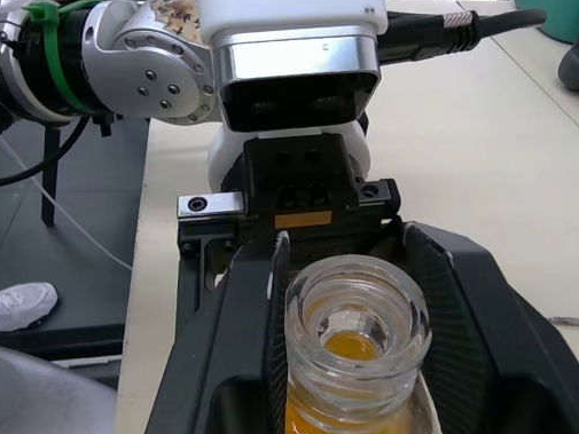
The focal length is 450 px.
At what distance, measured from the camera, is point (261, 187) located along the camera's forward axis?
0.133m

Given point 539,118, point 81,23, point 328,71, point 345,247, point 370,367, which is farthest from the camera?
point 539,118

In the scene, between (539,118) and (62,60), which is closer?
(62,60)

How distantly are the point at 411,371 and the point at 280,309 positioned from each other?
26 millimetres

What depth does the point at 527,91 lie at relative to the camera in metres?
0.456

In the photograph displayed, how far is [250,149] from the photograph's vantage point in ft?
0.445

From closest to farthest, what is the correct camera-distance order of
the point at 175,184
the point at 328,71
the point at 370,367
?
the point at 370,367 → the point at 328,71 → the point at 175,184

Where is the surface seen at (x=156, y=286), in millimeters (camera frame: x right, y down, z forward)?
(-77, 40, 264)

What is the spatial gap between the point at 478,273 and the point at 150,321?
8.35 inches

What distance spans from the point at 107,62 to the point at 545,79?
0.452 metres

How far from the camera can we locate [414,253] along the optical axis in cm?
9.6

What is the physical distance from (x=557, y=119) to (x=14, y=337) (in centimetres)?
111.9

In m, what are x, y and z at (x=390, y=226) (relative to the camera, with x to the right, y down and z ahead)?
(0.032, 0.003, 0.143)

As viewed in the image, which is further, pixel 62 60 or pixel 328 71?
pixel 62 60

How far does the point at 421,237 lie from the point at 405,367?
2.6 cm

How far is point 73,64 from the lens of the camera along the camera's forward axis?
0.225 m

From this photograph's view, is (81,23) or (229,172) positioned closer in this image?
(229,172)

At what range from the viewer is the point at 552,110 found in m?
0.433

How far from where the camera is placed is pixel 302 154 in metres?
0.136

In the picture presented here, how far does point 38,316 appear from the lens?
1.069 meters

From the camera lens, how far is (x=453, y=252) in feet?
0.252

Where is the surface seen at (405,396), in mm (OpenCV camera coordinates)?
(22, 35, 86)

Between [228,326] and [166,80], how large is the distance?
177 millimetres
